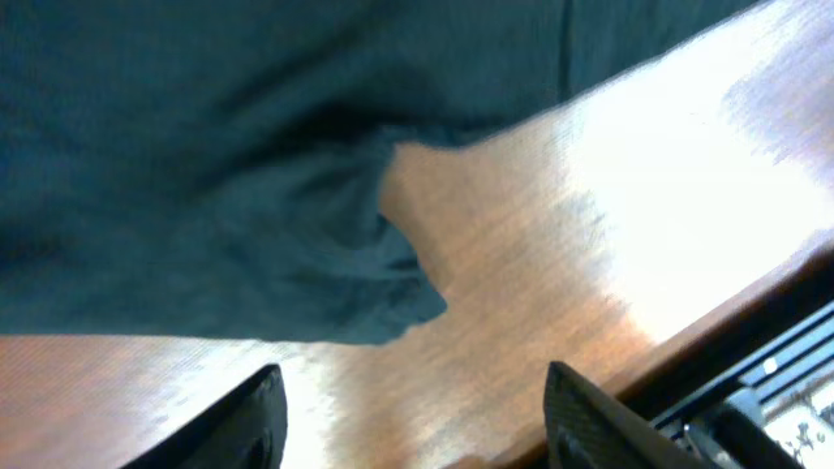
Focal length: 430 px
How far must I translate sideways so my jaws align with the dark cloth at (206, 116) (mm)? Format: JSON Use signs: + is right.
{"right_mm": -73}

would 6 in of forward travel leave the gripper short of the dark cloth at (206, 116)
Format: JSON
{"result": false}

